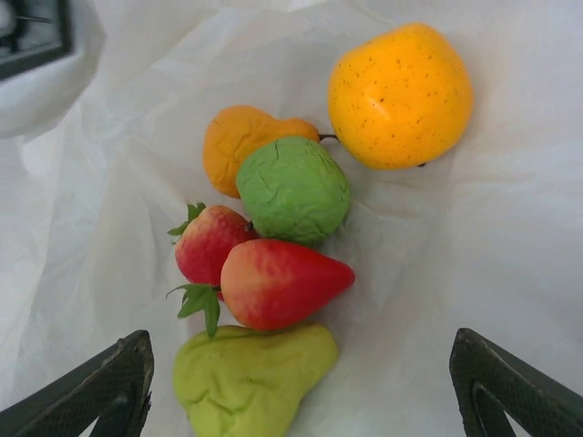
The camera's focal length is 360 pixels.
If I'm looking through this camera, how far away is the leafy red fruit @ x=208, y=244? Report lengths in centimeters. Estimated at 23.2 centimeters.
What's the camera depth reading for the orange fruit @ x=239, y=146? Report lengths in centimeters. 23.8 centimeters.
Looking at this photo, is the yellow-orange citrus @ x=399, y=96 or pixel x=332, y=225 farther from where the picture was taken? Pixel x=332, y=225 is the more distant one.
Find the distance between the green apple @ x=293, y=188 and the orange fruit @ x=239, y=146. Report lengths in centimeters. I'd say 6.4 centimeters.
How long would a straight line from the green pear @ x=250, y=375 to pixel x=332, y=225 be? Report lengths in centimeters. I get 9.2 centimeters.
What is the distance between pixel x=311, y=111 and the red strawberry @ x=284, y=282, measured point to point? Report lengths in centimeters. About 16.9 centimeters, straight-line.
